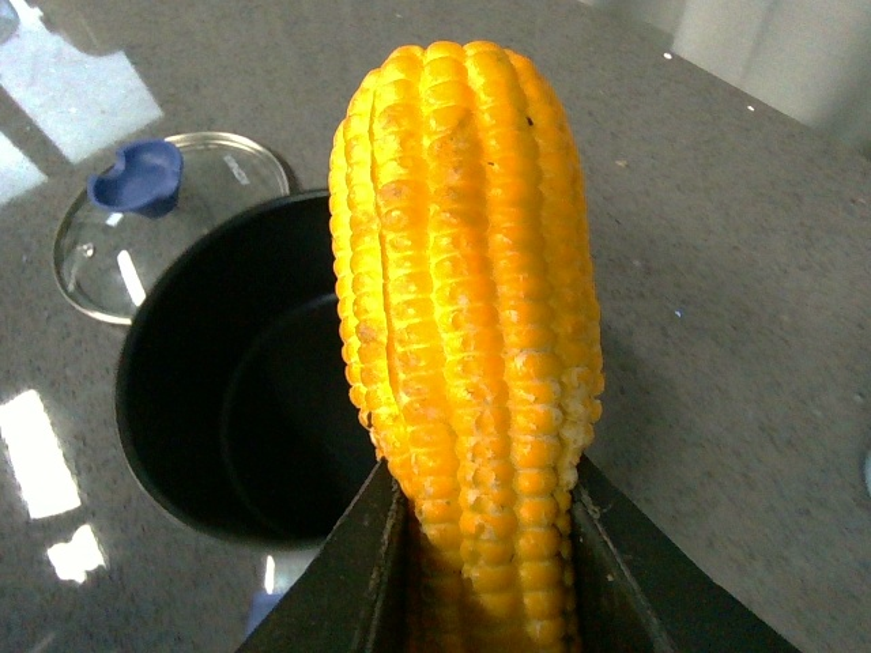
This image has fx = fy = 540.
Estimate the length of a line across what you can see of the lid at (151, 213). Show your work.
Actual span ≈ 16.6 cm
Endpoints: (62, 287), (244, 138)
Apparent span = √((244 - 62)² + (287 - 138)²) = 235 px
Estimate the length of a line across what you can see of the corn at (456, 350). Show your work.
Actual span ≈ 4.2 cm
Endpoints: (345, 362), (597, 337)
Apparent span = √((597 - 345)² + (362 - 337)²) = 253 px
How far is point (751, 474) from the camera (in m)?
0.269
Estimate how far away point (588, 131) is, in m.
0.390
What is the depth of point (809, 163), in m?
0.356
